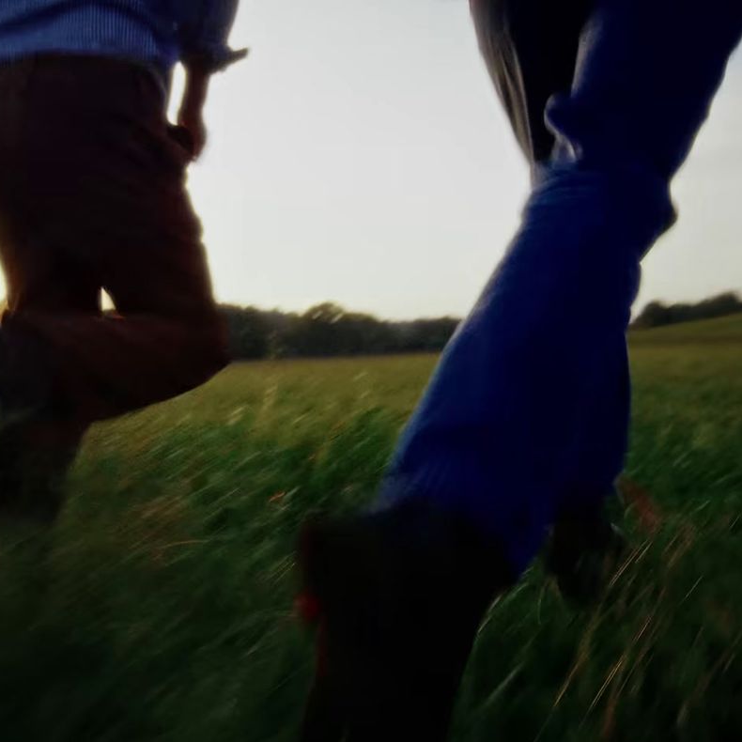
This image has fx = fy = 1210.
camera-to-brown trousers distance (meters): 2.01
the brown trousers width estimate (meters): 0.33
